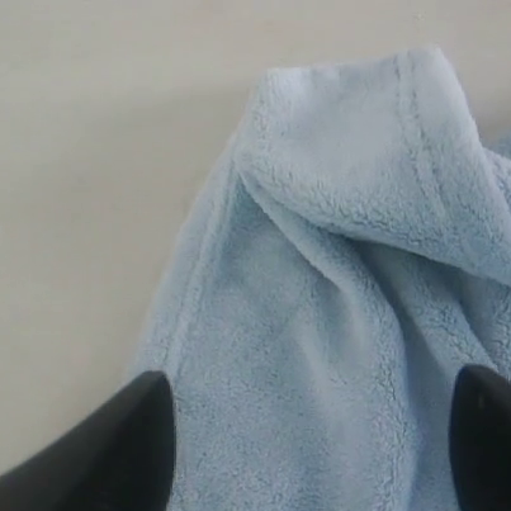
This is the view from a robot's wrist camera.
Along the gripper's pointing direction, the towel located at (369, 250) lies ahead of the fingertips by 15.8 cm.
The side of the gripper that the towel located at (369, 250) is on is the right.
